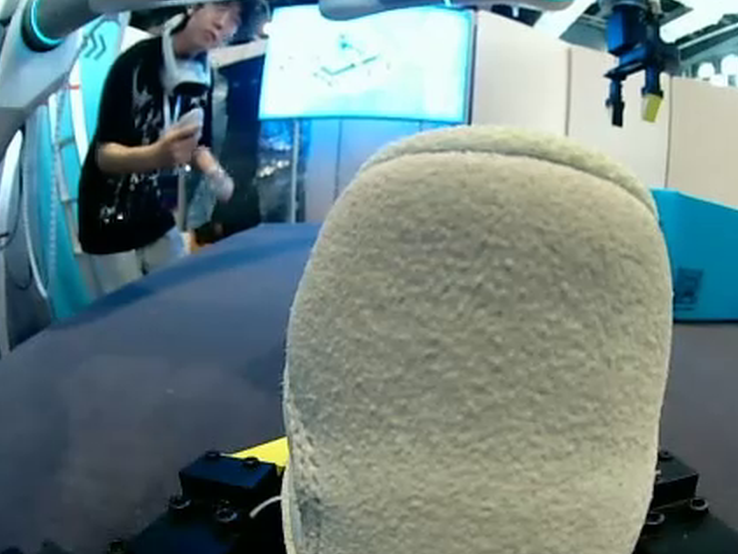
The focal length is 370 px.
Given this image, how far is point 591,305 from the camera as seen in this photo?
4.2 centimetres

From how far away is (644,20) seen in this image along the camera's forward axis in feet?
1.02

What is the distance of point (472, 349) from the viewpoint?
0.145ft

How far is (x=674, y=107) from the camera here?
163.2cm

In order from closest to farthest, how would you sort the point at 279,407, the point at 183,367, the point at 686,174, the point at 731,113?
the point at 279,407
the point at 183,367
the point at 731,113
the point at 686,174

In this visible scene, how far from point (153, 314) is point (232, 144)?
2.10m

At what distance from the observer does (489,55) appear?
5.312 feet

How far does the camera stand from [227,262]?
52.8cm

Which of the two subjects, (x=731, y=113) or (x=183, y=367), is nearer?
(x=183, y=367)

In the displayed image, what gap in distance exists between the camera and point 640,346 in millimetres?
42

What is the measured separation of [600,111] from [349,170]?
158.1 cm

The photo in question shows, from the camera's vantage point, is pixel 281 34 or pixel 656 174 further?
pixel 656 174

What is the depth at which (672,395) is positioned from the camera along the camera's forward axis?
175 millimetres

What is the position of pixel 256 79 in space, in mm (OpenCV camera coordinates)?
(-748, -1217, 2003)

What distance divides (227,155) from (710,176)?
115.49 inches

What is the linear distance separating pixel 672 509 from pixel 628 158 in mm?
2488

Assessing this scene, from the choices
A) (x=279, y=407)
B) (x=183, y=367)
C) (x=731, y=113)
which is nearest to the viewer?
(x=279, y=407)

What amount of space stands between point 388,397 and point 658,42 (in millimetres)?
572

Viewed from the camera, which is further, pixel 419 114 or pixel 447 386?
pixel 419 114

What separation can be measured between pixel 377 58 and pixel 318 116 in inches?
16.13

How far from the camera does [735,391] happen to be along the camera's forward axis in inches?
6.30

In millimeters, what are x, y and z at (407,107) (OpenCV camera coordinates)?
(158, -825, 1662)

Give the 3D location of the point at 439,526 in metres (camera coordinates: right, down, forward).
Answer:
(0.008, 0.032, 0.039)
